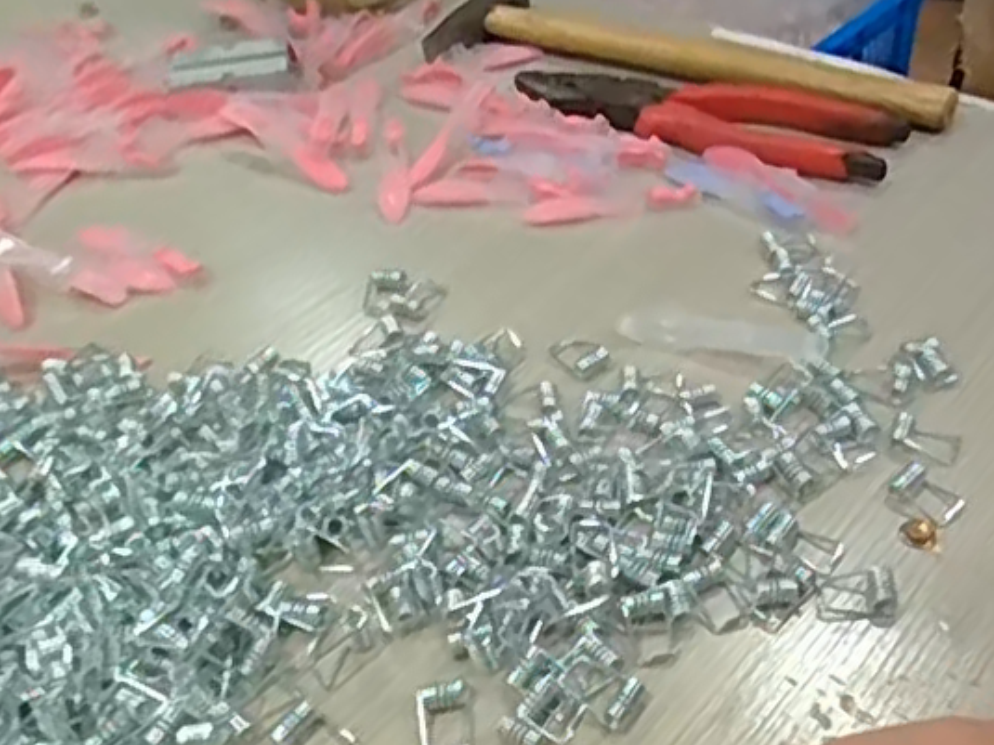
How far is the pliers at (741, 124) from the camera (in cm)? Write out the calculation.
Edges: (513, 79), (883, 159)
Real size parallel to the image plane ≈ 17.9 cm
Apparent size = √((883 - 513)² + (159 - 79)²) = 379 px
Focal length ≈ 1050 px
Depth = focal length · real size / apparent size = 1050 · 17.9 / 379 = 49.6 cm
